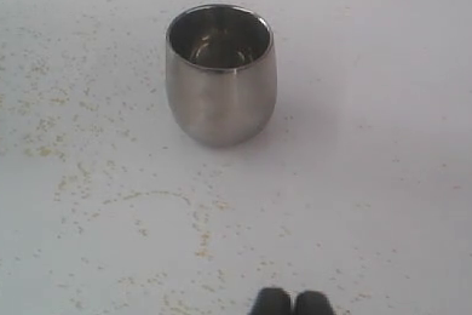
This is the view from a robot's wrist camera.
| required jaw opening for the cup at (219, 74) (inches) | 2.8 |
| sensor-to-cup at (219, 74) distance (inches) | 14.0 |
